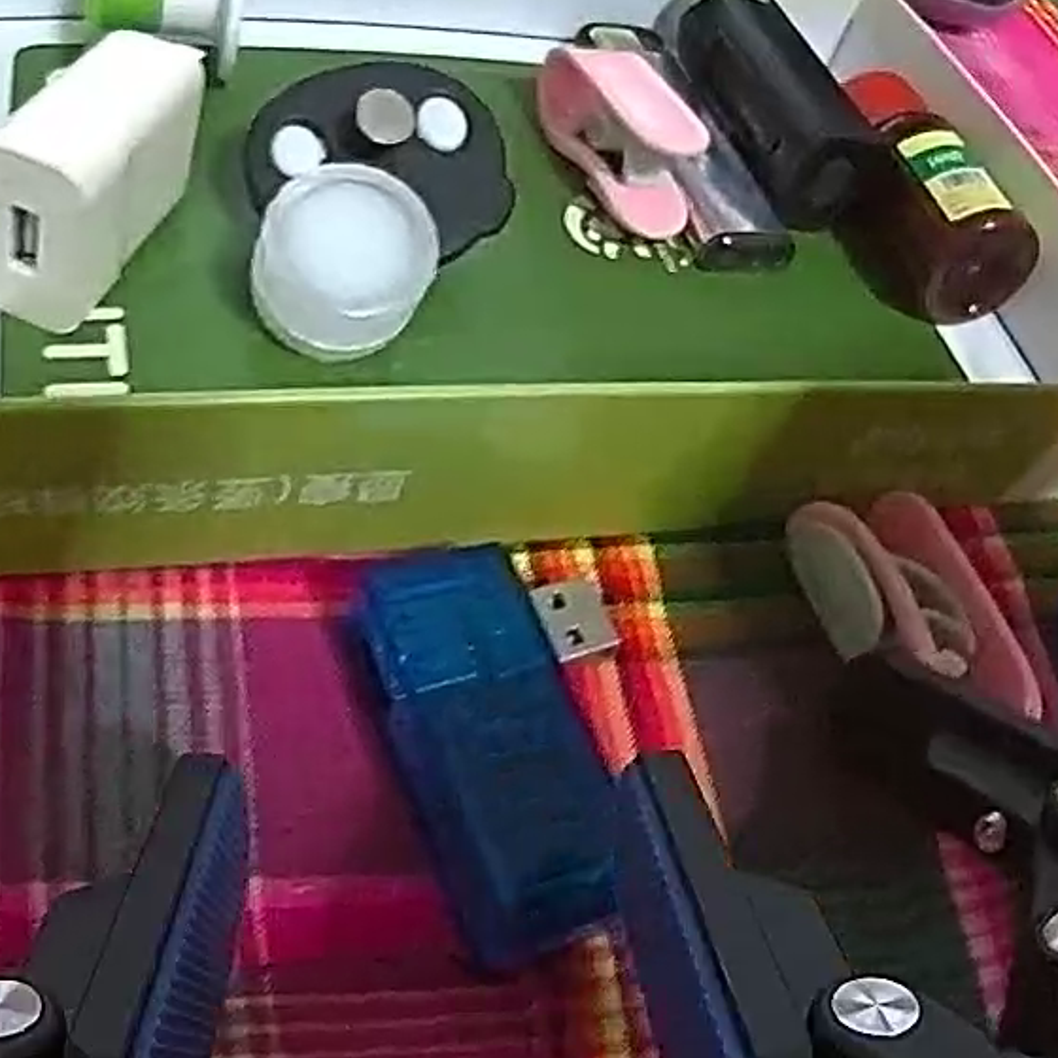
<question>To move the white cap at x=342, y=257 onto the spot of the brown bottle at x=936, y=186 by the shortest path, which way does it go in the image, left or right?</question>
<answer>Right</answer>
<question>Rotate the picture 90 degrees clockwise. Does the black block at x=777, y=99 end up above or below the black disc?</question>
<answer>Below</answer>
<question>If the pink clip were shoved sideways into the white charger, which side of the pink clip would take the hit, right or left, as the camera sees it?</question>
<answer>Left</answer>
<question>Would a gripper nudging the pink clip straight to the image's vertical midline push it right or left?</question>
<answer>Left</answer>
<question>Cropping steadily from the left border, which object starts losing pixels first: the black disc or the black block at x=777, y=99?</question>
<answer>The black disc</answer>
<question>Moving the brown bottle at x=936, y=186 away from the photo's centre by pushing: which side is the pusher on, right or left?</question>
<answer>Left</answer>
